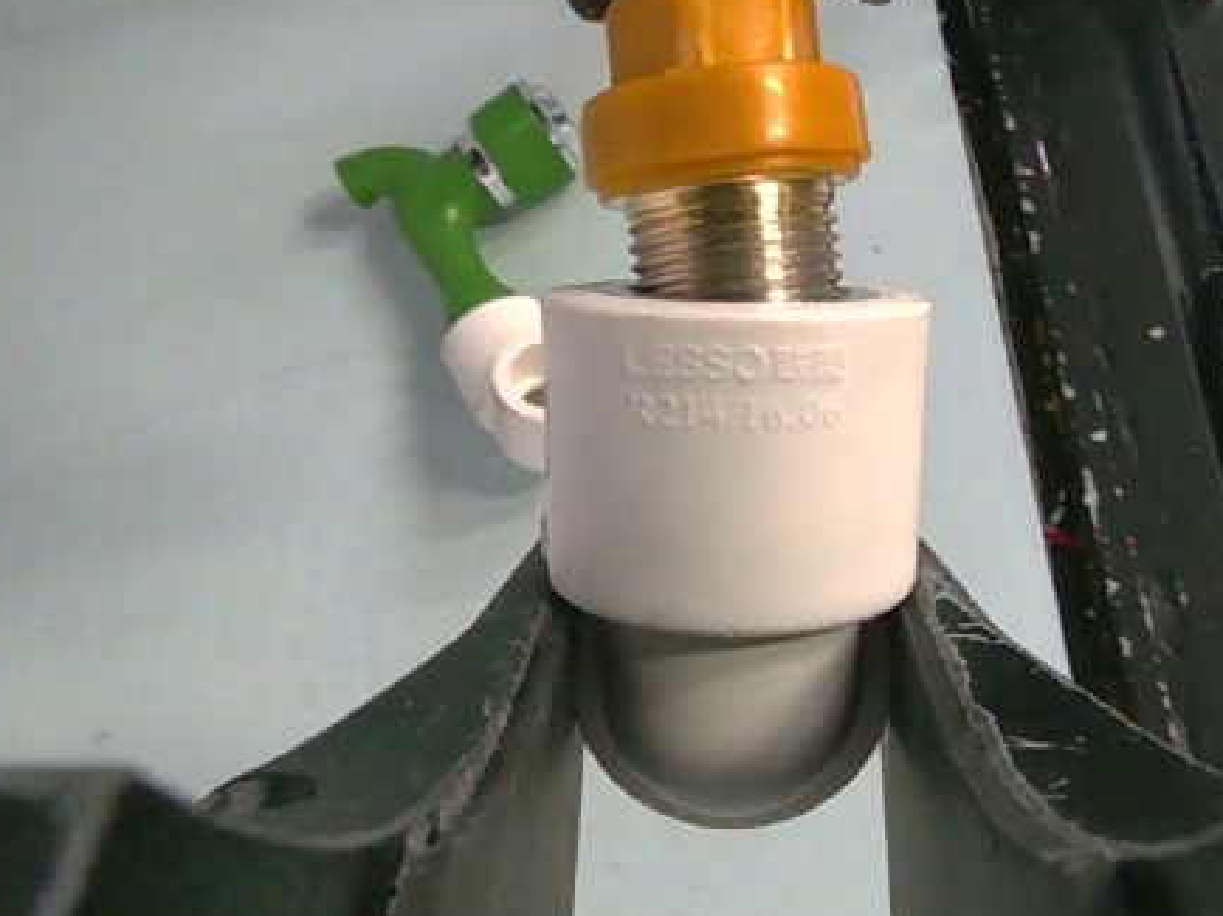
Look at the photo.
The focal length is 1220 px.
**Question:** Give the 3D distance separating the green tap at (460, 187) and the white elbow fitting at (734, 410).
Options: 333 mm | 176 mm
**Answer:** 333 mm

**Question:** What would a ruler say the white elbow fitting at (734, 410) is, lengthwise?
Options: 51 mm | 30 mm | 18 mm | 87 mm
**Answer:** 51 mm

**Question:** I'm about to grab the white elbow fitting at (734, 410). How wide is it?
Options: 15 mm | 10 mm | 24 mm | 37 mm
**Answer:** 37 mm

**Question:** Which of these is closer to the viewer: the green tap or the white elbow fitting at (734, 410)?
Options: the white elbow fitting | the green tap
**Answer:** the white elbow fitting

